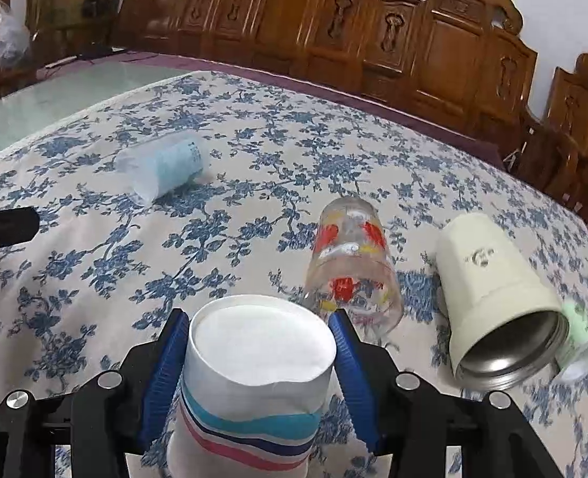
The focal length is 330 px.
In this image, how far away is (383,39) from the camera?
42.37 inches

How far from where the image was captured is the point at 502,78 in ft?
3.140

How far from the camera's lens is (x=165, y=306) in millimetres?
213

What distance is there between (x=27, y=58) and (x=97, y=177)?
1.639 metres

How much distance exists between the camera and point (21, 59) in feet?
3.472

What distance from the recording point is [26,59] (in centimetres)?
107.7

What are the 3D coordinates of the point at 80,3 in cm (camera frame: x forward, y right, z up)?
(115.3, -112.7, 131.3)

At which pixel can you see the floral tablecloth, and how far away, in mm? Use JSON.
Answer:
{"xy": [101, 262], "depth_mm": 227}

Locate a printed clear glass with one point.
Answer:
[353, 267]

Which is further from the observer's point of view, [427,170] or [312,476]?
[427,170]

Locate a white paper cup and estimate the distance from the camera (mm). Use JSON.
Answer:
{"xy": [250, 421], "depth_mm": 90}

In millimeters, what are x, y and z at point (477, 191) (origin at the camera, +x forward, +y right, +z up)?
(463, 296, 74)

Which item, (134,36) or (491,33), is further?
(134,36)

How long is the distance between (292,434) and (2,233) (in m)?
0.151

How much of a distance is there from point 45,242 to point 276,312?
0.238 metres

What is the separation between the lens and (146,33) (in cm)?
139.5

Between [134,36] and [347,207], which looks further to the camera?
[134,36]

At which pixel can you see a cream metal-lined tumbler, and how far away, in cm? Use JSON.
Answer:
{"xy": [499, 293], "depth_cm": 17.7}

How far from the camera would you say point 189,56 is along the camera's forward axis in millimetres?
1366

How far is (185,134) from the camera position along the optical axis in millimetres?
302

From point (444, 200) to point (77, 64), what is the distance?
1590 mm
